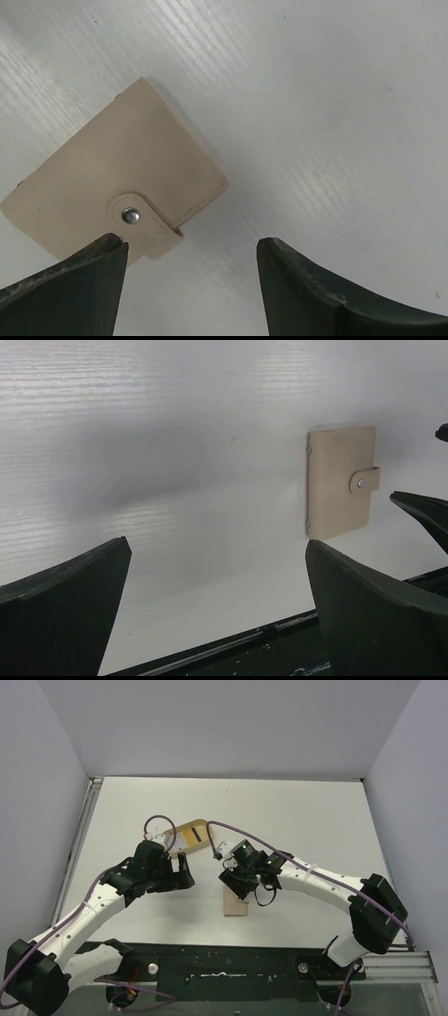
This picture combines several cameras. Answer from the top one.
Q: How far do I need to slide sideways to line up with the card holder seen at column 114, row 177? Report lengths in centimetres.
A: 4.5 centimetres left
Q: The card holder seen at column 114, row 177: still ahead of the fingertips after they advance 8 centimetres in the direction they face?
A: no
